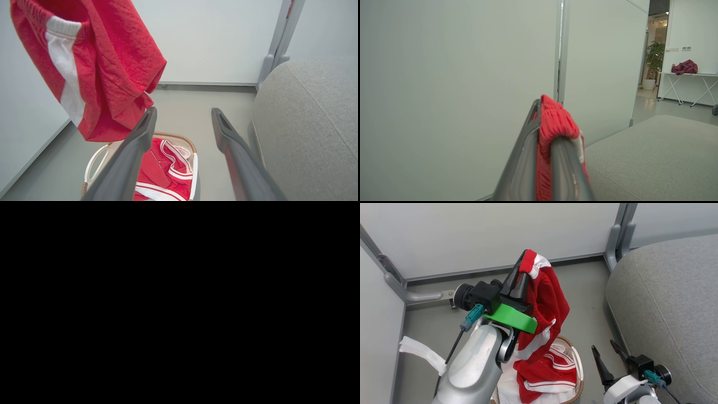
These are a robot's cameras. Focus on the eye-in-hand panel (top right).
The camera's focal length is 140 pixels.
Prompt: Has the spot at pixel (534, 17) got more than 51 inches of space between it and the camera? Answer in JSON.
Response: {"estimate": false}

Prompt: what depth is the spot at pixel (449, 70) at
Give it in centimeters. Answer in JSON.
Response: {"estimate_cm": 47.5}

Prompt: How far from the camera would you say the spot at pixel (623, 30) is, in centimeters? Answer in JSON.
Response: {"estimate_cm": 99.7}

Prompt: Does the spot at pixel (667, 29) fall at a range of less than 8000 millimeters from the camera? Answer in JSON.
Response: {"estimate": true}

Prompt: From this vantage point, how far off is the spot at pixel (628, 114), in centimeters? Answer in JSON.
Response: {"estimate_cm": 130.1}

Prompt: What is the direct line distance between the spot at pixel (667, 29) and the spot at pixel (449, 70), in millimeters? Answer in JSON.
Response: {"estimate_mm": 4687}

